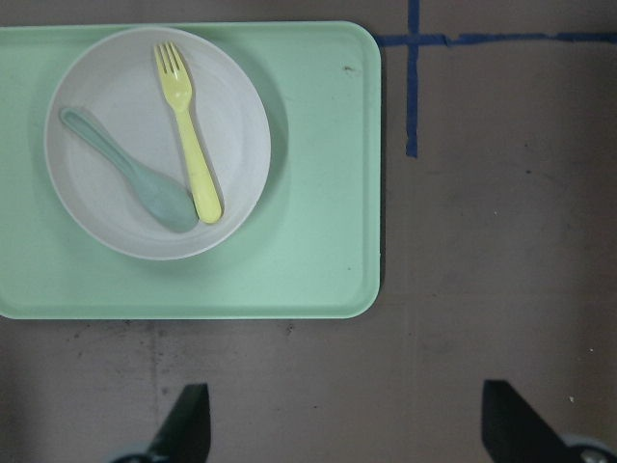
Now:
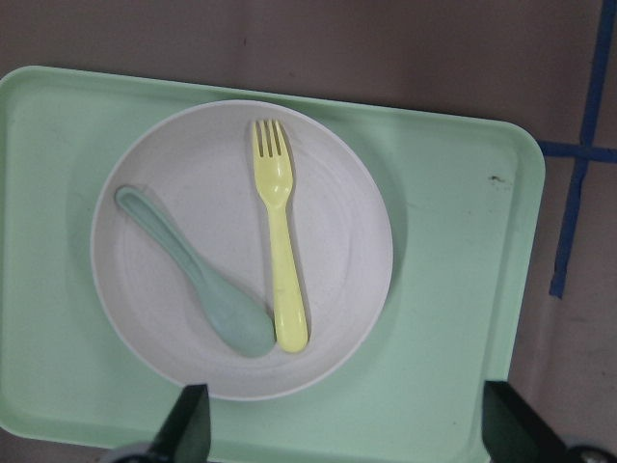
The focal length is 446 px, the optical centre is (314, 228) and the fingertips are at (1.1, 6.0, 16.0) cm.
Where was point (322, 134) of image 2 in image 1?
[207, 48]
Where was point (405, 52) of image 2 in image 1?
out of view
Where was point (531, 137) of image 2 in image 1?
[366, 31]
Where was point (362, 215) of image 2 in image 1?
[248, 109]
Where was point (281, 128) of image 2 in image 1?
[175, 48]
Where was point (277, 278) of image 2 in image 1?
[189, 165]
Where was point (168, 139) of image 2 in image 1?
[92, 67]
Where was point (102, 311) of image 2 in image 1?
[64, 212]
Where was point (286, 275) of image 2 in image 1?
[196, 161]
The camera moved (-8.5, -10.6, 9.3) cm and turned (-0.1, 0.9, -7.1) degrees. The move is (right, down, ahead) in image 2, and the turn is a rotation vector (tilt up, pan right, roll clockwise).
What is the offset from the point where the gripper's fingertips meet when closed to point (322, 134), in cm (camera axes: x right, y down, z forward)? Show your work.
Match in image 1: (207, 48)
Lens distortion: small
Corrected for the turn = (207, 48) rotated by (0.1, -0.9, 7.1) degrees = (223, 34)
Parallax in y = 34 - 134 = -100 px
Pixels from centre = 34 - 228 = -194 px
Depth = (focal length * move down - pixels from centre * move ahead) / parallax = (446 * (-10.6) - (-194) * 9.3) / (-100) = (-4727.6 - (-1804.2)) / (-100) = -2923.4 / (-100) = 29.2 cm
Right of the camera = (x - centre x) * depth / focal length = (322 - 314) * 29.2 / 446 = 0.5 cm
Down from the camera = (y - centre y) * depth / focal length = (134 - 228) * 29.2 / 446 = -6.2 cm
From the fingertips = (right, down, depth) - fingertips = (0.5, -6.2, 29.2) - (1.1, 6.0, 16.0) = (-0.6, -12.2, 13.2) cm
Is that point where the fingertips would close? no
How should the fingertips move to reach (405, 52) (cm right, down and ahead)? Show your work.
Match in image 1: out of view, so can't triangulate
Depth by eye ~ 30.5 cm
Right of the camera = (x - centre x) * depth / focal length = (405 - 314) * 30.5 / 446 = 6.2 cm
Down from the camera = (y - centre y) * depth / focal length = (52 - 228) * 30.5 / 446 = -12.0 cm
From the fingertips = (right, down, depth) - fingertips = (6.2, -12.0, 30.5) - (1.1, 6.0, 16.0) = (5.1, -18.0, 14.5) cm
Is that point where the fingertips would close? no
